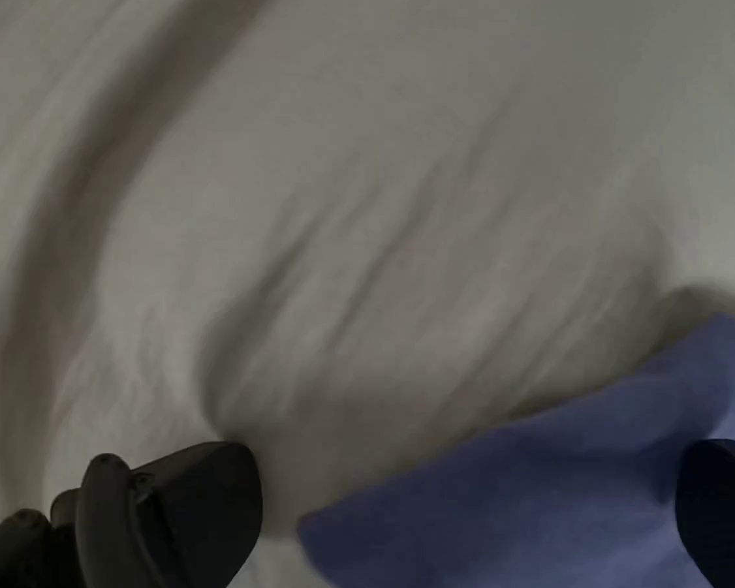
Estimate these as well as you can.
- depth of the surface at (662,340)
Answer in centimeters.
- about 6.7 cm
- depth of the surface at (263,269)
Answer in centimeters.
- about 7.3 cm
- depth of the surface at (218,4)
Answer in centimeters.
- about 7.7 cm
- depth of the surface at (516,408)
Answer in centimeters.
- about 6.8 cm
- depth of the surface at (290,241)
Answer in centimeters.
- about 7.3 cm
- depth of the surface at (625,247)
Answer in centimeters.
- about 6.9 cm
